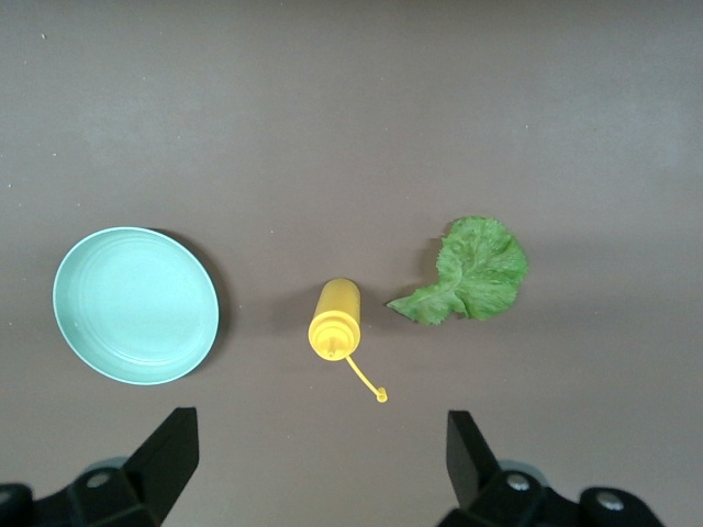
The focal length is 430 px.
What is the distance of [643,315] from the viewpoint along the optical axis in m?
0.519

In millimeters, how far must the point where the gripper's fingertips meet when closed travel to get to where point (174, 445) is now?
56

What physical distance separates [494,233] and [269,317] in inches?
11.42

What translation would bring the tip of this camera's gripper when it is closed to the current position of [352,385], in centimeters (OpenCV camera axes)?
(0.8, 9.6, 38.4)

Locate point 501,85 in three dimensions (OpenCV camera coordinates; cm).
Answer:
(16.2, -19.8, 46.4)

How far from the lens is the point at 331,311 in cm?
39.0

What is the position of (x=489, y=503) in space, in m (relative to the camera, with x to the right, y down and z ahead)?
(0.031, 0.055, 0.096)

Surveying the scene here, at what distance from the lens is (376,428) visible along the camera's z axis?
1.842 feet

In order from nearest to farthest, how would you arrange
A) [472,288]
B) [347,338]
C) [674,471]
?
[347,338], [472,288], [674,471]

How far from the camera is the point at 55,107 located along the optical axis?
0.478 metres

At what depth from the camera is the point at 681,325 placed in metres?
0.521

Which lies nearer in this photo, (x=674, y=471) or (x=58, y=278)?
(x=58, y=278)

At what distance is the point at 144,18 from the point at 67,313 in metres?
0.353

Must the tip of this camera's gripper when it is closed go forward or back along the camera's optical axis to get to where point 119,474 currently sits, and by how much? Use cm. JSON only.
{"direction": "back", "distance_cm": 5.6}

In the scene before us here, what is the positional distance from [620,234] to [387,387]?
0.337 meters

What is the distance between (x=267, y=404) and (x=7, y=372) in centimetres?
34.4

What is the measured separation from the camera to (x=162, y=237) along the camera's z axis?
48.8cm

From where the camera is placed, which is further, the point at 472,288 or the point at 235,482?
the point at 235,482

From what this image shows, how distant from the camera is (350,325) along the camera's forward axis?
38.5cm

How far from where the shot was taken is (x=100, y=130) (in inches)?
19.02

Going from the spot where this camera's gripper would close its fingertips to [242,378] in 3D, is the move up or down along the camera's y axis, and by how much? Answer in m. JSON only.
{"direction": "down", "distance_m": 0.086}

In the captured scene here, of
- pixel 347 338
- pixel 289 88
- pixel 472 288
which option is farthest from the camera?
pixel 472 288

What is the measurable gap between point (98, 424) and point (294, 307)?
0.319m

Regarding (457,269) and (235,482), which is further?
(235,482)

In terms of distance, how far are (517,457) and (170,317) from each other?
0.489 m

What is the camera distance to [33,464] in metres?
0.582

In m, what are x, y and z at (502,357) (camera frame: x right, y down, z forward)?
(0.187, 0.117, 0.536)
